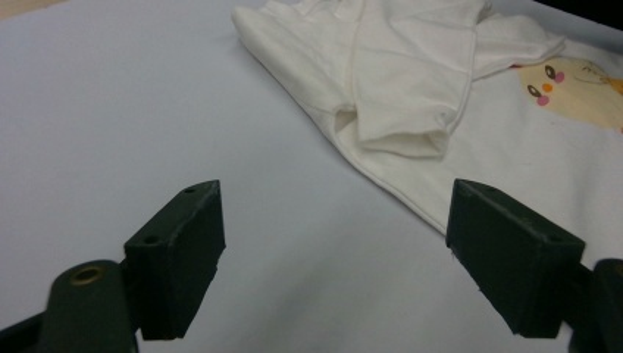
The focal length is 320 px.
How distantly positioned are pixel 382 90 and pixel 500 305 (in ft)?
0.655

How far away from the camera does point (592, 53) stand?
288 mm

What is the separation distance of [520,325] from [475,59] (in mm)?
268

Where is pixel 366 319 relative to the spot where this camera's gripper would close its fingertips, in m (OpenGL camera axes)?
(0.016, -0.061, -0.037)

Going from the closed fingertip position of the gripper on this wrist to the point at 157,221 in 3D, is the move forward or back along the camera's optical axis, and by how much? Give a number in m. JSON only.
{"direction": "back", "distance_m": 0.037}

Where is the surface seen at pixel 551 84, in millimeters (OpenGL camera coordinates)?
(200, 76, -260)

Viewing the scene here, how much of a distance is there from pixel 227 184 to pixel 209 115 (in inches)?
2.42

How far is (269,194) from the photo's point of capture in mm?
187

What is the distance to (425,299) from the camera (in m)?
0.157

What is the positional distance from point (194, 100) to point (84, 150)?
0.251 ft

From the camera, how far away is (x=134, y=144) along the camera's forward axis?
0.202 metres

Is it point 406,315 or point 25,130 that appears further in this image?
point 25,130

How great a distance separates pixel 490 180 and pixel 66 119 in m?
0.281

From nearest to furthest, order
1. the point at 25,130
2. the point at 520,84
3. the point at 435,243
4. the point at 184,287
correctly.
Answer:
the point at 184,287 < the point at 435,243 < the point at 25,130 < the point at 520,84

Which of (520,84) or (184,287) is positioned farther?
(520,84)

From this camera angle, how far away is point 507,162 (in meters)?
0.214

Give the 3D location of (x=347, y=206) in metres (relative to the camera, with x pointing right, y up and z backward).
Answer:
(0.022, -0.018, -0.186)

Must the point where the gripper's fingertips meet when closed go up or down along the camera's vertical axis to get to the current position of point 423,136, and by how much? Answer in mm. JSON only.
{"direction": "up", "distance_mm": 35}

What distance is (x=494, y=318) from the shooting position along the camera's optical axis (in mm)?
154

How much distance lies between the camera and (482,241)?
0.085m

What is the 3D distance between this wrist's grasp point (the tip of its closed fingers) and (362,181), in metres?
0.088

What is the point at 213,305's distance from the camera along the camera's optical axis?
14.8 centimetres

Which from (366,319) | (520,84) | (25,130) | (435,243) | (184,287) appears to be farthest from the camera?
(520,84)

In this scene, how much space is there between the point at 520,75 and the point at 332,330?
0.256 meters

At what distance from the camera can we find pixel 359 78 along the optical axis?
0.845ft

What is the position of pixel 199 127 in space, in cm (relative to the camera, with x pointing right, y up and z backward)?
(-7.5, 3.3, -21.4)

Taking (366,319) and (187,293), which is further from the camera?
(366,319)
